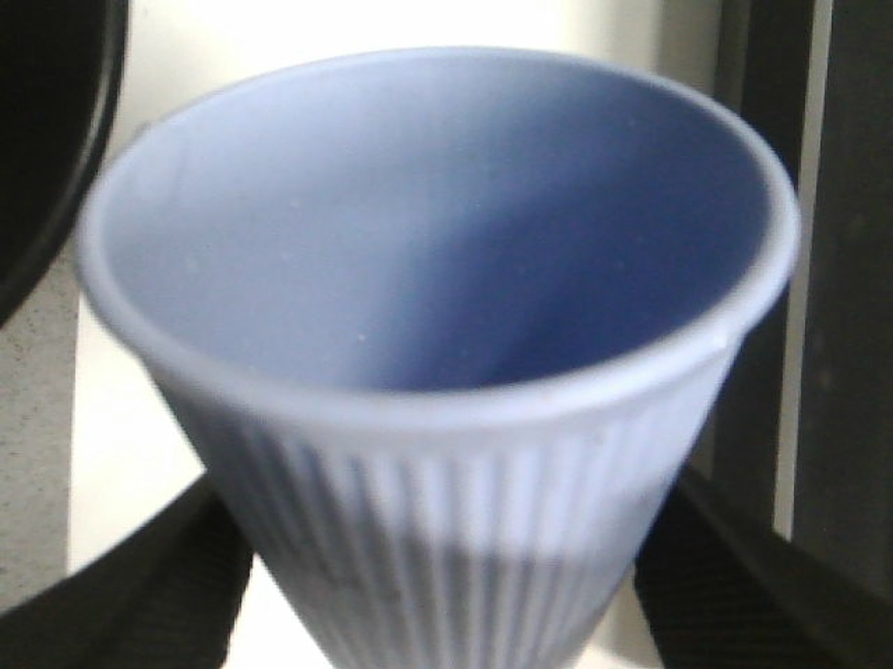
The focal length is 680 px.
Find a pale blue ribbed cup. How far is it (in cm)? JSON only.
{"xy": [436, 293], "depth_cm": 12.9}
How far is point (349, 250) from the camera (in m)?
0.118
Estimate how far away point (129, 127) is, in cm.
35.9
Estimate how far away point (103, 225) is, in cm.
7.4
